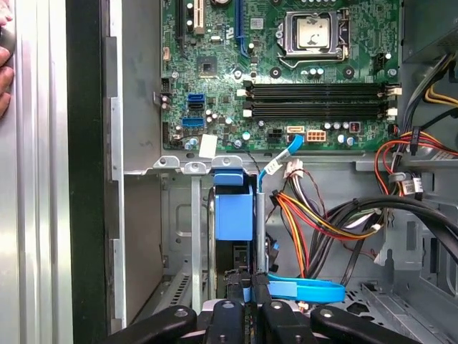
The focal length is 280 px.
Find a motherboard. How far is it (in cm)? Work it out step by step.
Pixel: (260, 73)
Opposite edges: (162, 75), (397, 75)
Apparent span = 397 - 162 = 235 px
Real span ≈ 24.4 cm
Depth = focal length · real span / apparent span = 280 · 24.4 / 235 = 29.1 cm
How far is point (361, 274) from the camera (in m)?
0.31
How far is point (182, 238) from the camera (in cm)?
31.9
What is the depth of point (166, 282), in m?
0.30
